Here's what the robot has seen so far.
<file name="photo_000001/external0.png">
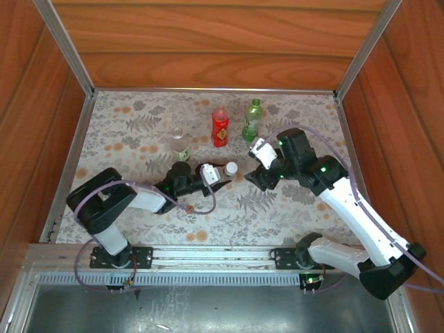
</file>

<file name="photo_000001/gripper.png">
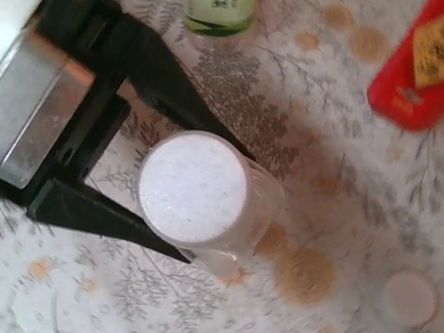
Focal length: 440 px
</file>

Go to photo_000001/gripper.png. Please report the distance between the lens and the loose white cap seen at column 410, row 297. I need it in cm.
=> 31.9
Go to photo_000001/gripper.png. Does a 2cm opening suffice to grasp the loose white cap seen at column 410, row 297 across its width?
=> No.
